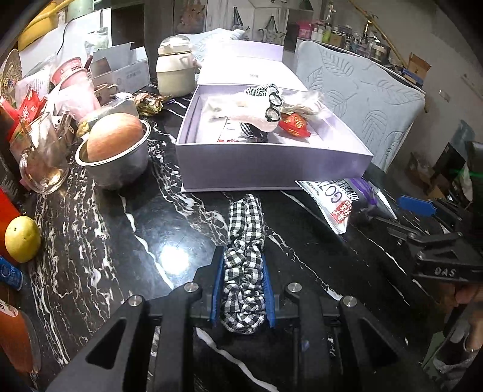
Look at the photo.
Operator: Ranking the cream pot located at 175,72 and the metal bowl located at 114,162 by distance from the camera, which comes out farther? Reply in plain English.
Robot: The cream pot, it's more distant.
Operator: Tell me the distance from the camera to point 256,341. Reply in plain English.
Robot: 0.108 m.
Operator: From where the camera is, is the black marble table located at 121,241 the more distant one compared to the black-and-white checkered fabric scrunchie located at 245,229?
Robot: yes
